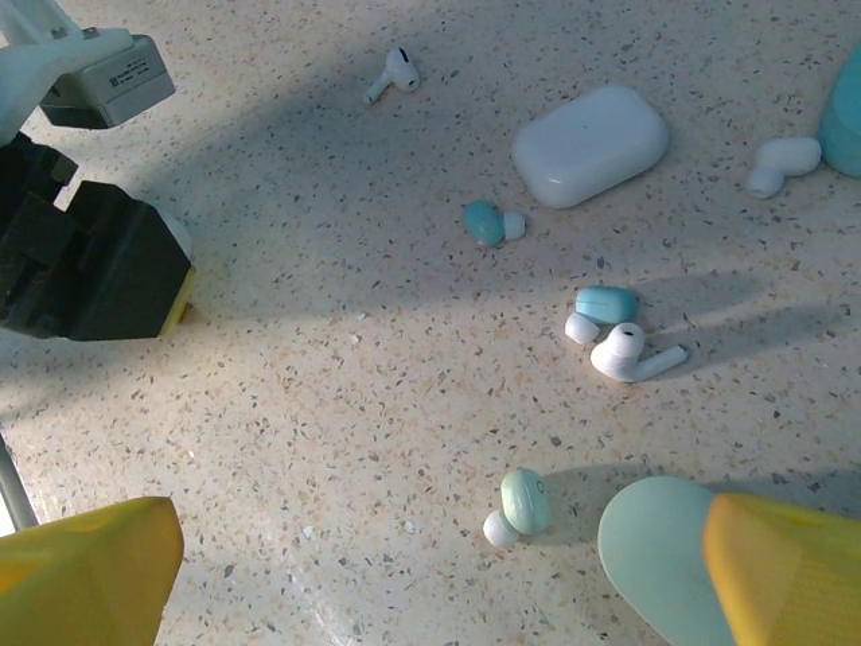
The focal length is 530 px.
- Aligning with the closed white case at column 592, row 144. Lateral correction? Vertical correction in metres?
- 0.062 m to the right; 0.045 m up
- Aligning with the mint pebble case at column 653, row 559. Lateral correction? Vertical correction in metres?
- 0.062 m to the right; 0.055 m down
- Aligning with the stubby white earbud at column 784, row 159. Lateral correction? Vertical correction in metres?
- 0.131 m to the right; 0.042 m up
- Aligning with the darker teal earbud at column 489, row 222. Lateral correction? Vertical correction in metres?
- 0.021 m to the right; 0.015 m up
- Which way, and how far, should the hand shift sideways to be centered on the white stemmed earbud at column 630, row 354 in metres?
- 0.066 m to the right
- Left or right of the claw is the mint earbud at column 521, row 501?
- right
- Please tell me the depth of the stubby white earbud at column 784, row 159 as seen from the camera. Report lengths in metres.
- roughly 0.197 m
